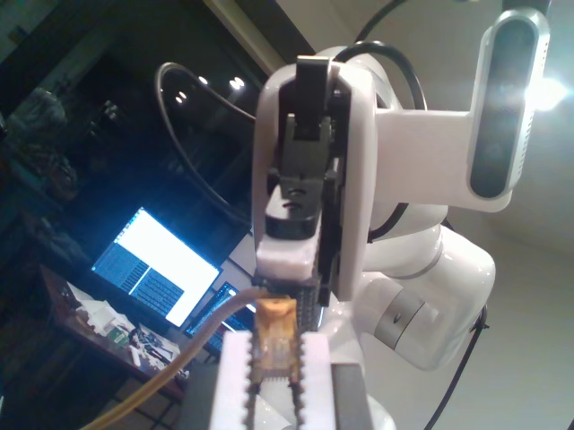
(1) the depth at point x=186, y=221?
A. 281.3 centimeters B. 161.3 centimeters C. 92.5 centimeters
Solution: A.
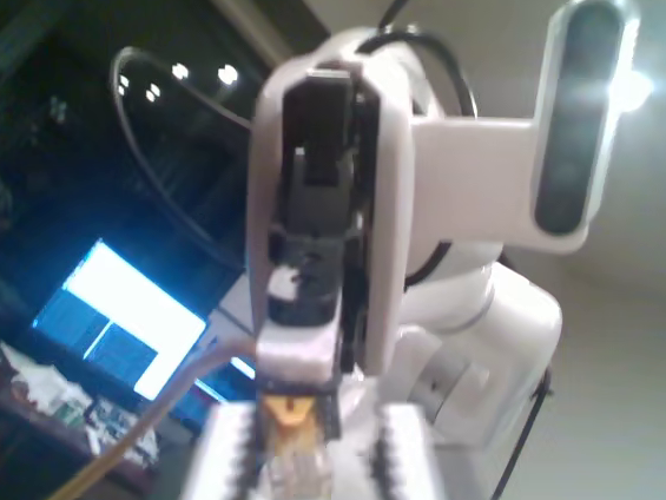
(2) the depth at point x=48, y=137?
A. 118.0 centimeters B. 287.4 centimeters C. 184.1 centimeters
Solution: B.
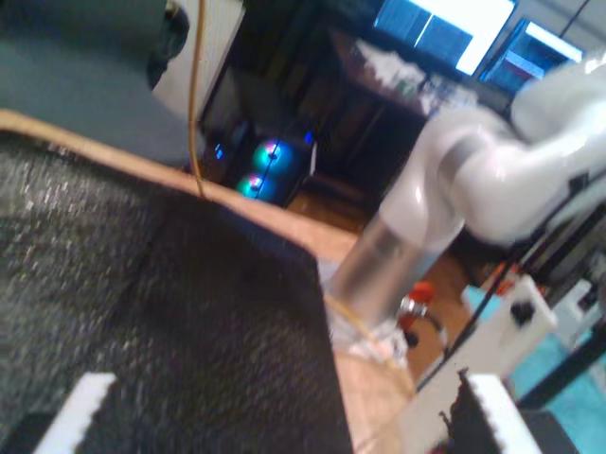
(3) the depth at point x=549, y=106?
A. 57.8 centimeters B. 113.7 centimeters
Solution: A.
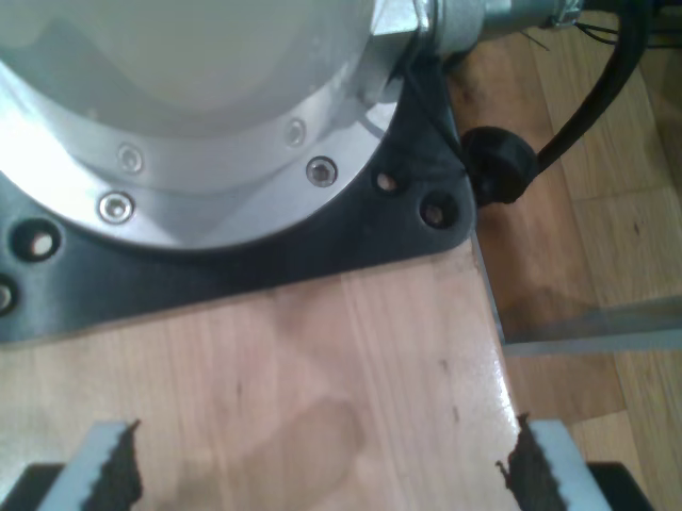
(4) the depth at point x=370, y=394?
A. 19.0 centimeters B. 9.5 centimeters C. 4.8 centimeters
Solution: A.
